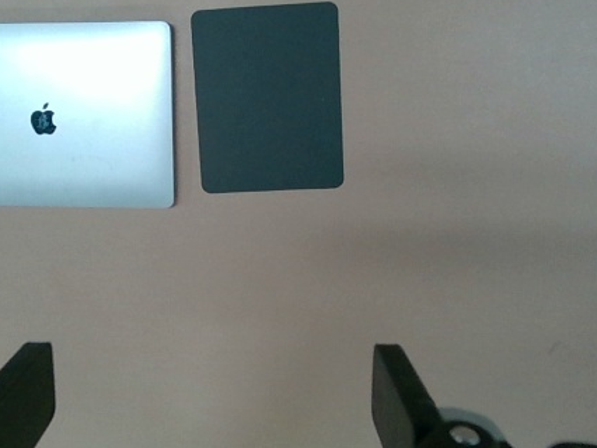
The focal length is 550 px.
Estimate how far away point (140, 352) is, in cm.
67.0
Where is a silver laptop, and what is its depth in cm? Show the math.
Position in the image: (41, 112)
Opposite edges: (41, 24), (44, 205)
Size in the image = sqrt((44 - 41)^2 + (205 - 24)^2) = 181 px
Actual size: about 21.0 cm
Distance = focal length * actual size / size in the image = 550 * 21.0 / 181 = 63.8 cm
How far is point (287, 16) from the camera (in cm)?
60.1
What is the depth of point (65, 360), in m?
0.677
